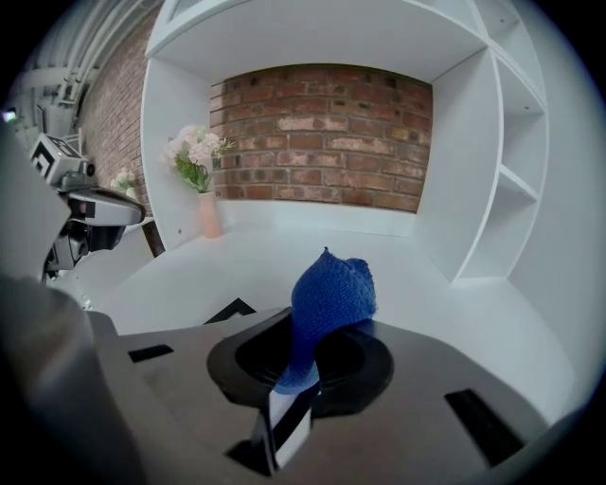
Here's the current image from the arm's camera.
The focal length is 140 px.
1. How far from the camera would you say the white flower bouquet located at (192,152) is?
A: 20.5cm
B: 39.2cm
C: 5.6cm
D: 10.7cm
A
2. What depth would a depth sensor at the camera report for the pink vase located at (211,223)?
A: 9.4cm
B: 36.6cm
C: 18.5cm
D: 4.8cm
B
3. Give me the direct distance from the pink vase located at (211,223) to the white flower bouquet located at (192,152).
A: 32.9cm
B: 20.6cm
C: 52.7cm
B
